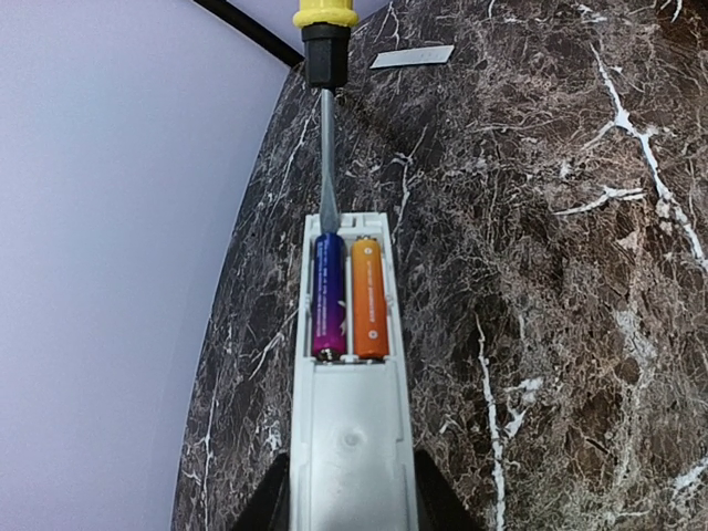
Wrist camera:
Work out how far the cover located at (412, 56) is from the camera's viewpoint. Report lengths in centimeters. The camera is 44.6 cm from the cover located at (412, 56).
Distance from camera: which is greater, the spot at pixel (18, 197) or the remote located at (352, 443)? The spot at pixel (18, 197) is more distant.
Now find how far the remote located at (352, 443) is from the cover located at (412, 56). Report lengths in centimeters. About 49.2 cm, straight-line.
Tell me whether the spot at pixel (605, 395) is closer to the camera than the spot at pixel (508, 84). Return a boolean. True
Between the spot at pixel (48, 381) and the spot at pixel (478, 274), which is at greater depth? The spot at pixel (48, 381) is deeper.
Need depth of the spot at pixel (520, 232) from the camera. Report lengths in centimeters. Its depth is about 26.7 cm.
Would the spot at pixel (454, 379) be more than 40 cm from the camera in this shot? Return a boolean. False
